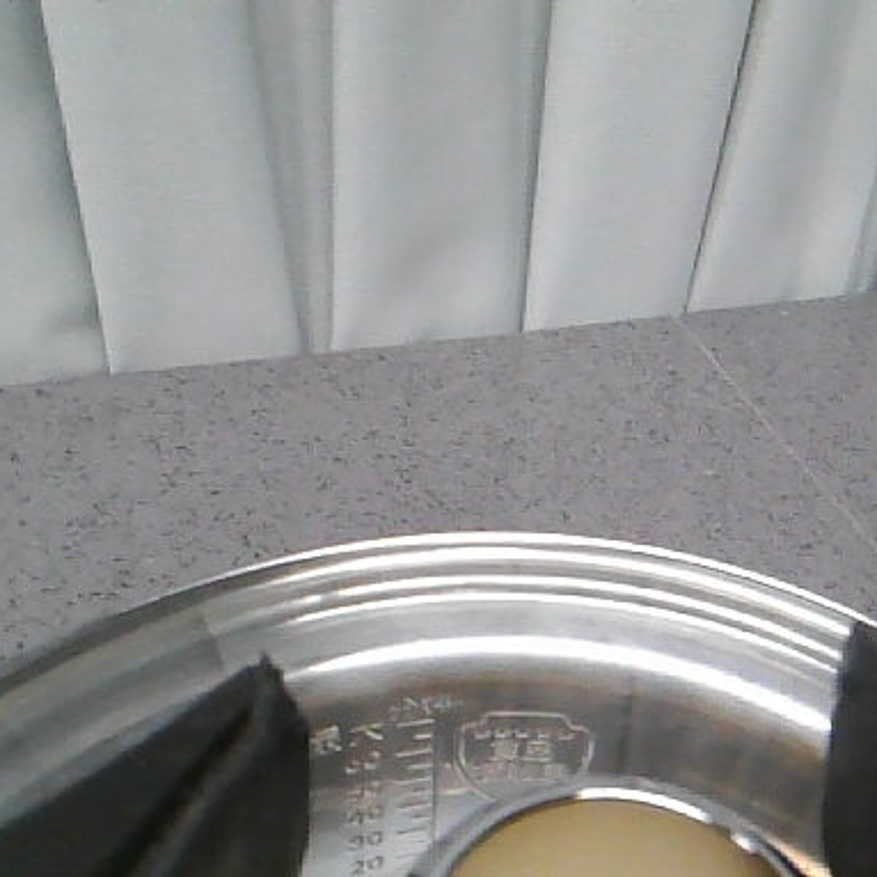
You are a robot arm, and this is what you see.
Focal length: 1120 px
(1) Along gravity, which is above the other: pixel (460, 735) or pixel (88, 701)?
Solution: Pixel (88, 701).
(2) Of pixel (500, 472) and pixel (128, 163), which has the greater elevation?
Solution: Pixel (128, 163).
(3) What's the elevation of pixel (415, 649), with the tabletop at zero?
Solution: Roughly 5.0 inches.
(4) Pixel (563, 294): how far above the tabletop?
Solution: Roughly 0.7 inches.
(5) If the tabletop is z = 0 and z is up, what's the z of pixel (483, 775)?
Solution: Roughly 4.0 inches.
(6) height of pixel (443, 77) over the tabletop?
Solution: Roughly 4.9 inches.
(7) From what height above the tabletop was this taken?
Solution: Roughly 11.3 inches.
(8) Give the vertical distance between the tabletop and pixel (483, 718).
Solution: Roughly 4.5 inches.
